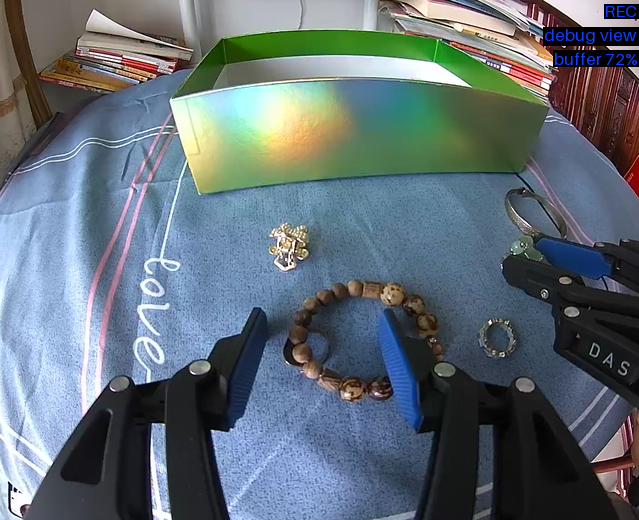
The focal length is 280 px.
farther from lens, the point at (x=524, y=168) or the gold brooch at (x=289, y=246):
point at (x=524, y=168)
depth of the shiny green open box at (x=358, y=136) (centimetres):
15.9
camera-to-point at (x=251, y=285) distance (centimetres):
14.1
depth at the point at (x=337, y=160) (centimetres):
17.2
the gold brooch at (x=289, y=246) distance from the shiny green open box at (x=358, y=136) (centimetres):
8.0
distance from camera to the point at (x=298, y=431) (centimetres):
10.1
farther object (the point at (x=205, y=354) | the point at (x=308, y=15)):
point at (x=308, y=15)
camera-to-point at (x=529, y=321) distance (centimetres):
12.4
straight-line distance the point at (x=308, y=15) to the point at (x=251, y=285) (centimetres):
57.7
